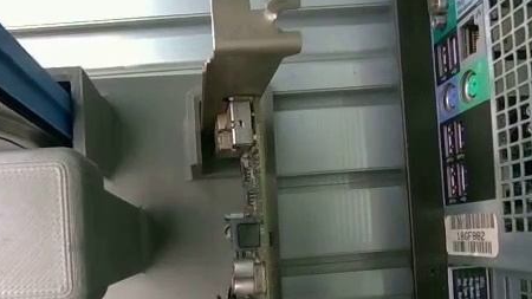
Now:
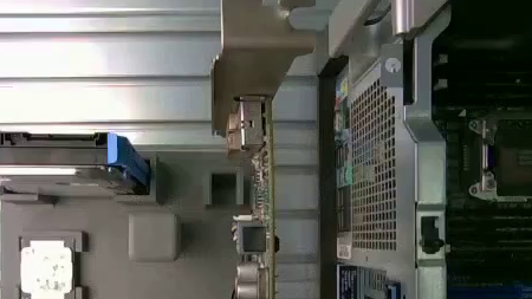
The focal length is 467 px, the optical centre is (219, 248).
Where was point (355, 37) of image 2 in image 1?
out of view
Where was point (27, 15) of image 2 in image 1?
out of view
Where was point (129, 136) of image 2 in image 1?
[44, 57]
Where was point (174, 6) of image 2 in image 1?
out of view
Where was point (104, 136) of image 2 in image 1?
out of view
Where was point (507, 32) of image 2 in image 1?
out of view
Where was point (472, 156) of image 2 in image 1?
out of view
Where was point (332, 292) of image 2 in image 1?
out of view
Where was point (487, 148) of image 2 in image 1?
out of view
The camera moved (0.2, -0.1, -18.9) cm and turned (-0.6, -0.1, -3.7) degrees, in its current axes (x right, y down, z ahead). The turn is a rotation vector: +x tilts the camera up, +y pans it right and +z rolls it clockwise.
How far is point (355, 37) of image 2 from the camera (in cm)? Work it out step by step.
Match in image 1: out of view, so can't triangulate
Depth ≈ 32.3 cm
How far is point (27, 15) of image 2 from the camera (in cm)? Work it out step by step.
Match in image 1: out of view, so can't triangulate
Depth ≈ 40.6 cm
